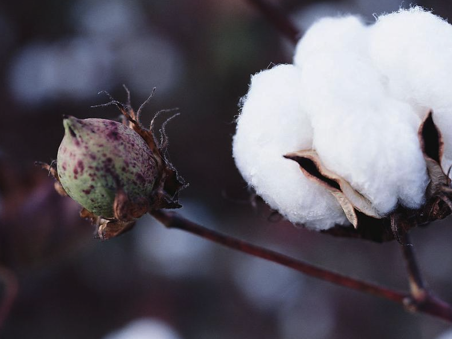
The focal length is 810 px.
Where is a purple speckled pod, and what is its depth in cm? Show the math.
Location: (104, 164)
Edge pixels: (63, 140), (151, 190)
Size in the image = √((151 - 63)² + (190 - 140)²) = 101 px
Actual size ≈ 3.2 cm
Distance = focal length × actual size / size in the image = 810 × 3.2 / 101 = 25.7 cm
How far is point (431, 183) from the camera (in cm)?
25.6
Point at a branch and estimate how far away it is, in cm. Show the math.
Location: (274, 256)
Edge pixels: (150, 212), (402, 299)
Size in the image = √((402 - 150)² + (299 - 212)²) = 267 px
Actual size ≈ 9.9 cm
Distance = focal length × actual size / size in the image = 810 × 9.9 / 267 = 30.0 cm
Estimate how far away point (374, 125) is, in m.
0.25
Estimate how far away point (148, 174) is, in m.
0.27
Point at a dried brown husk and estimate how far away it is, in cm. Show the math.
Location: (366, 209)
Edge pixels: (310, 178), (450, 187)
Size in the image = √((450 - 310)² + (187 - 178)²) = 140 px
Actual size ≈ 4.4 cm
Distance = focal length × actual size / size in the image = 810 × 4.4 / 140 = 25.5 cm
